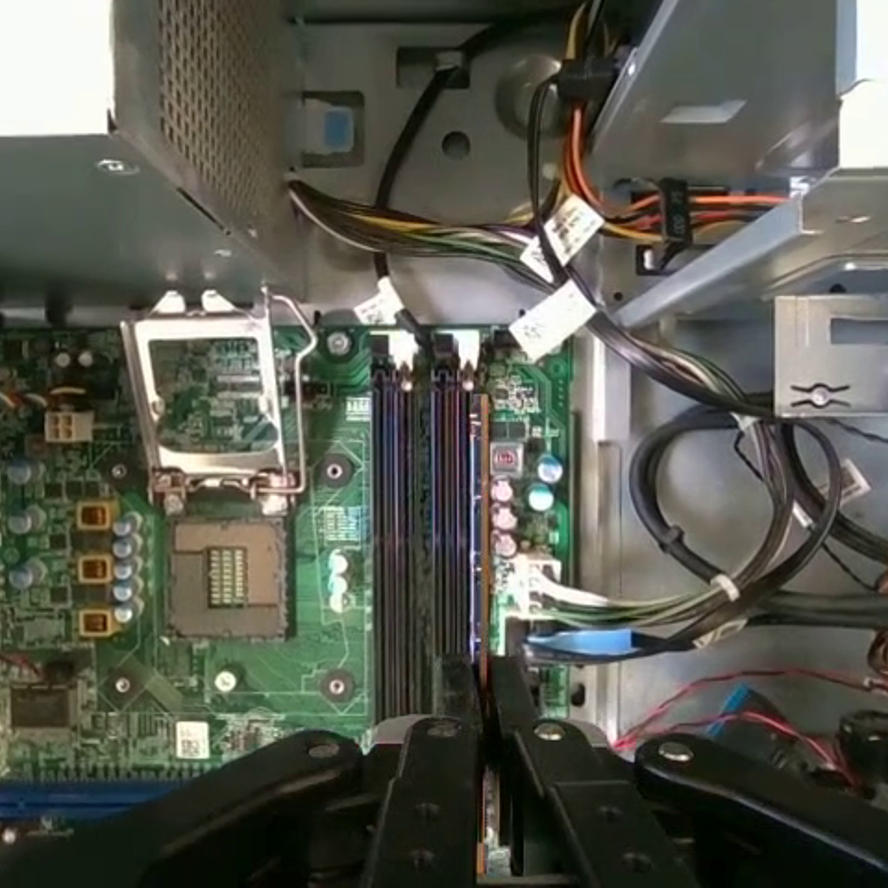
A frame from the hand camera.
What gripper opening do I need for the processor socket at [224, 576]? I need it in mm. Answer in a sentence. For the processor socket at [224, 576], the width is 40 mm.
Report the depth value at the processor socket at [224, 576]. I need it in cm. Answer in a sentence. The processor socket at [224, 576] lies at roughly 25.3 cm from the camera.
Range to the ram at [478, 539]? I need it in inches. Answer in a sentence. In this image, the depth of the ram at [478, 539] is roughly 9.6 in.
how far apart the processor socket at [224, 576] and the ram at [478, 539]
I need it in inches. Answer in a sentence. As the crow flies, the processor socket at [224, 576] to the ram at [478, 539] is 3.5 in.
